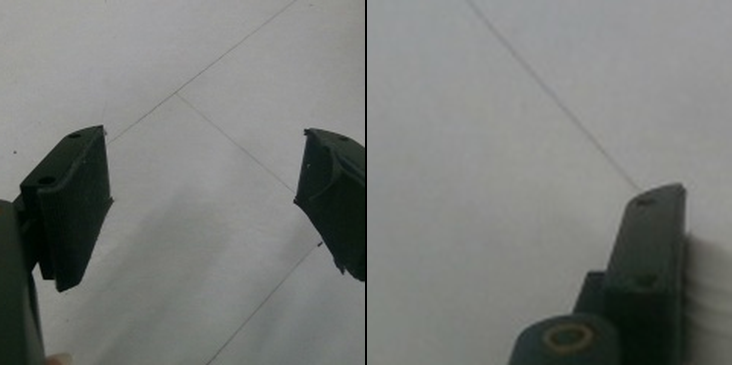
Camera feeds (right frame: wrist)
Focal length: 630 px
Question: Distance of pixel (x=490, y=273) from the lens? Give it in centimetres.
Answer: 16.8 cm

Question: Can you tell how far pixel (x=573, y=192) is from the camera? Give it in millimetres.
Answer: 169 mm

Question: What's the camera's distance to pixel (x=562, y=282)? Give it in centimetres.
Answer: 16.2 cm

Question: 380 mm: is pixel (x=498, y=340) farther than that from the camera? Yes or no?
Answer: no

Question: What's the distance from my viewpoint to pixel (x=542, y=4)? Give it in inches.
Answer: 7.5 in

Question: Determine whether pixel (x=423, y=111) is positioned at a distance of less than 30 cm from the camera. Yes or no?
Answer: yes

